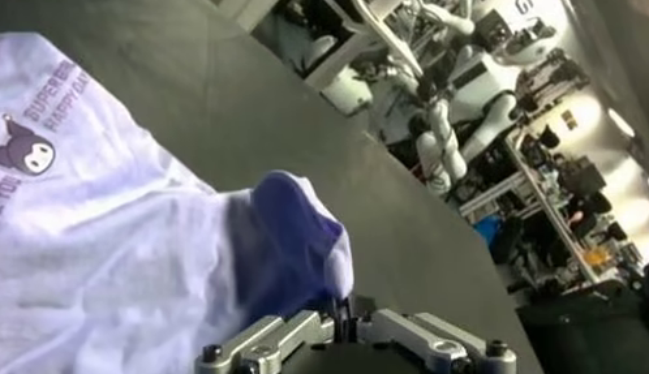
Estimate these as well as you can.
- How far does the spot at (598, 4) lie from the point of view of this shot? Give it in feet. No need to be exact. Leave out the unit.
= 20
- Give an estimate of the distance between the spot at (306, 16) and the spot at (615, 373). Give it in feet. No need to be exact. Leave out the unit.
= 11
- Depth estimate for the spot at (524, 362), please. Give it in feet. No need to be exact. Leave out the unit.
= 2
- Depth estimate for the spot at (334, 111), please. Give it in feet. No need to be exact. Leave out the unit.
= 2
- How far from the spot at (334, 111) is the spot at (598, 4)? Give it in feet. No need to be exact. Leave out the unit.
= 23
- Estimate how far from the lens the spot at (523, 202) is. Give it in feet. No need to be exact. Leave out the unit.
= 13
